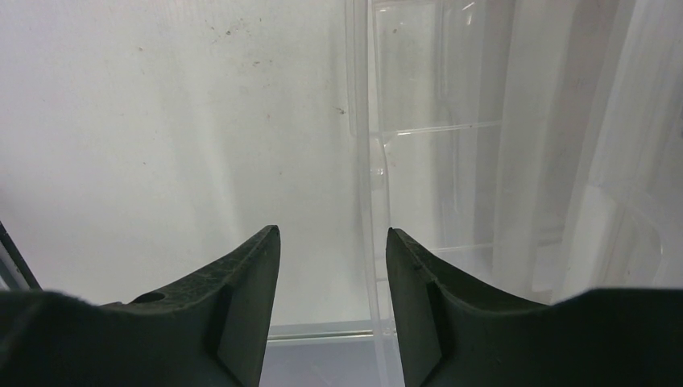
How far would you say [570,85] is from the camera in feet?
0.804

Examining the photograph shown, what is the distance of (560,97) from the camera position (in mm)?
249

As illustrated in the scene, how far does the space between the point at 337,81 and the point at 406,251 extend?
16.2 cm

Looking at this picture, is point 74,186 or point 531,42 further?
point 74,186

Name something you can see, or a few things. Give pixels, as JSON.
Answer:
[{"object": "clear tray", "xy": [450, 161]}]

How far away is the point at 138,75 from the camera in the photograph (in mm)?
233

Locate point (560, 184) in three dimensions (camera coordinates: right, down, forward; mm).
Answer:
(182, -7, 285)

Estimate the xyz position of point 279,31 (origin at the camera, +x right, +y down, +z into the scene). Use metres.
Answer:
(-0.038, -0.104, 0.224)

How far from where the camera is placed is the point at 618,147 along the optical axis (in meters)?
0.269

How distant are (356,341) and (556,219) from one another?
0.240m

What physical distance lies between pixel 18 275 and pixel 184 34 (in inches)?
11.03

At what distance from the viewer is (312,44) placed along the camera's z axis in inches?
8.99

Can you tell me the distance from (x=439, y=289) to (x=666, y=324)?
0.052 m

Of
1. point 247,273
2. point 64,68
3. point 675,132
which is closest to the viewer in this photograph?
point 247,273

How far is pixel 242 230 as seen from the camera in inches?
11.75

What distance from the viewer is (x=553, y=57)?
0.772 ft

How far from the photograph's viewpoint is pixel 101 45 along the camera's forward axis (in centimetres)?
22.4

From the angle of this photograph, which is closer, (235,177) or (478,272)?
(235,177)
